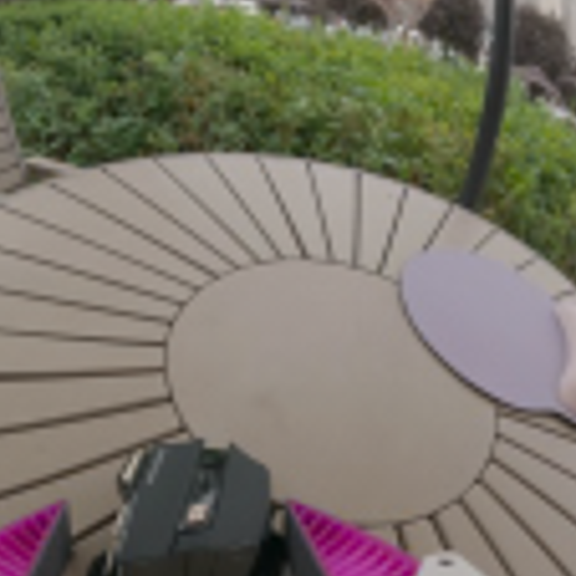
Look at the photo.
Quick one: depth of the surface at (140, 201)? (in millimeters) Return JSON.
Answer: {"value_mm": 451}
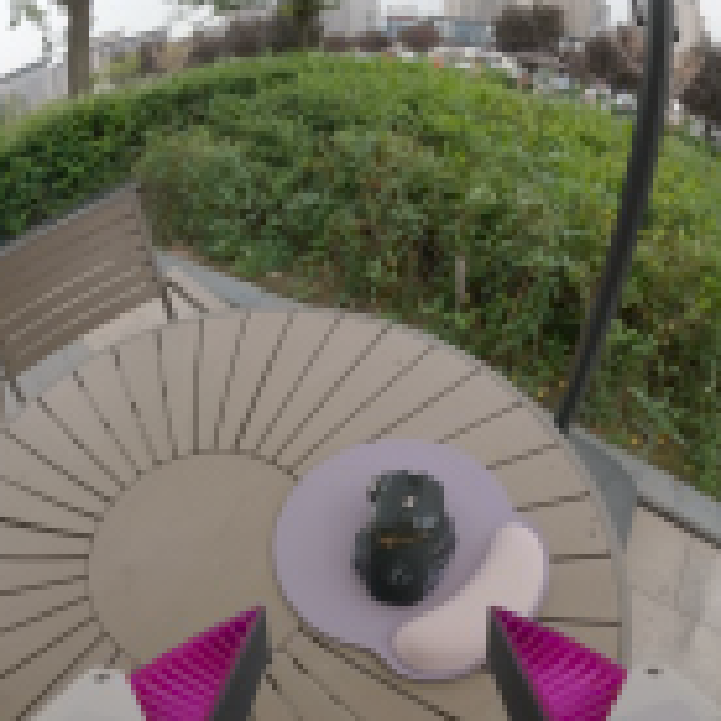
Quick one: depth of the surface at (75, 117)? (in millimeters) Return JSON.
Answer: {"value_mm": 2404}
